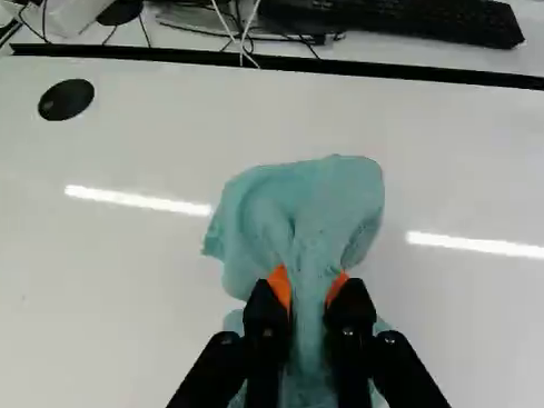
**Which of the two, the green towel near (302, 198) or point (437, 187), is further from the camera?**
Point (437, 187)

**Which is at less depth: point (476, 391) or point (411, 179)?**
Point (476, 391)

**How far away from the viewer does point (112, 62) sit? (Unit: centimetres)**
Around 50.5 cm

**Is point (283, 262) farther from the camera than point (158, 388)?**
No

**Give me the range from the camera to point (91, 288). (Unit: centimetres)**
Around 32.8 cm

**Please give distance of the green towel near (302, 198) from point (283, 262). (Unit: centimetres)**
Around 3.8 cm

